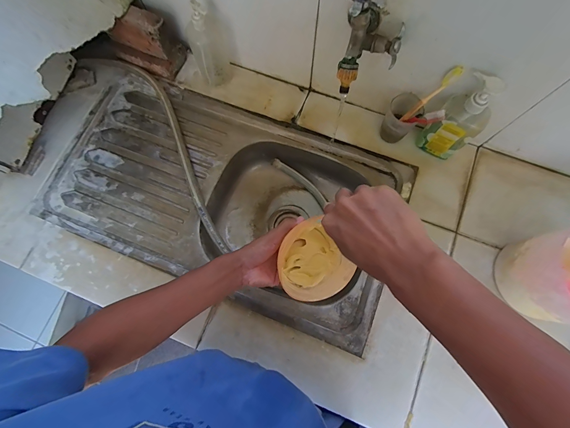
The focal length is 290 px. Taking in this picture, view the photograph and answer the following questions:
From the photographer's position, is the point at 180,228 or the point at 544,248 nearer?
the point at 544,248

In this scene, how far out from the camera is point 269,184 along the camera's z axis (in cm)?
74.2

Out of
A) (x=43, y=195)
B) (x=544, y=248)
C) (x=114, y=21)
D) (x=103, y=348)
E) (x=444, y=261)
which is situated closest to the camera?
(x=444, y=261)

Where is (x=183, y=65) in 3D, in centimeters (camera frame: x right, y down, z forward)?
(-24.8, -36.3, 69.9)

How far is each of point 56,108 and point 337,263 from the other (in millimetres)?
713

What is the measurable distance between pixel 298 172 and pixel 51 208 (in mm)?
560

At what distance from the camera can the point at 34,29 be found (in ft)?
1.495

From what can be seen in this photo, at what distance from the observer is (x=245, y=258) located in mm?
418

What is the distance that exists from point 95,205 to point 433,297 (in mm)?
664

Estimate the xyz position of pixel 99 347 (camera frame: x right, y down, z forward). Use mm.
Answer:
(-232, 167, 358)

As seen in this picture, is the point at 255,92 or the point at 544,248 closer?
the point at 544,248

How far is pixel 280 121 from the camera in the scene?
66.1 centimetres

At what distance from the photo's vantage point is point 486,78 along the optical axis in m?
0.453

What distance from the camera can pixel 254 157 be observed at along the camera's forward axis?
2.265 ft

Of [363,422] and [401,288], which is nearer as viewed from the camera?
[401,288]

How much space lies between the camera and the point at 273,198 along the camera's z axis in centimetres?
73.1

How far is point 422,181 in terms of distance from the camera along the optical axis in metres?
0.618

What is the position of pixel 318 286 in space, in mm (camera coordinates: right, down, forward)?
(51, 111, 436)

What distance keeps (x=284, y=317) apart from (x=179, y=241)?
265 mm

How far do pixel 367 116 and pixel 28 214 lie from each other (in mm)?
766

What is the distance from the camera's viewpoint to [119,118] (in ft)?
2.194

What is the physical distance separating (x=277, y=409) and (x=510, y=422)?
0.263 meters

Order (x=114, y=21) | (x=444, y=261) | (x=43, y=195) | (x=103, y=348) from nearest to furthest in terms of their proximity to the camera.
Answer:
(x=444, y=261) → (x=103, y=348) → (x=114, y=21) → (x=43, y=195)
